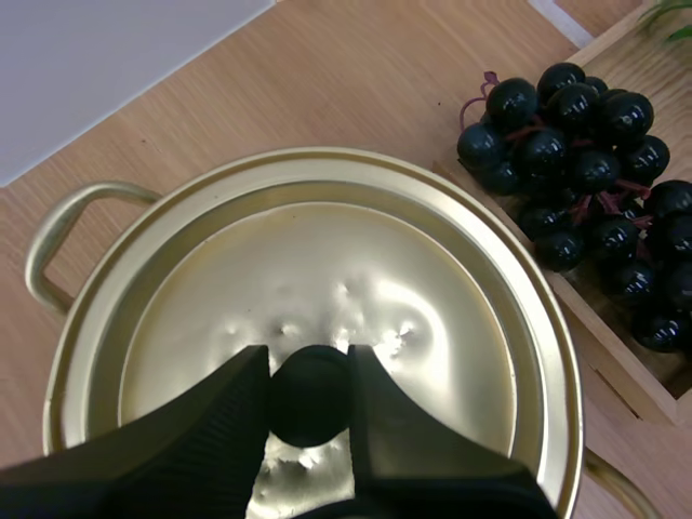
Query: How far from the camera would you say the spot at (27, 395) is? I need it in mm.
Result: 212
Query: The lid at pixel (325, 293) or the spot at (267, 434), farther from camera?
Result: lid at pixel (325, 293)
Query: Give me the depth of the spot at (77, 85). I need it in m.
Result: 0.252
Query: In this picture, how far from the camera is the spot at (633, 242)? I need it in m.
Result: 0.174
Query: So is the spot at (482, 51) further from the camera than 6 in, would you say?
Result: Yes.
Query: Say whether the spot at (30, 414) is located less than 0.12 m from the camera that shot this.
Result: No.
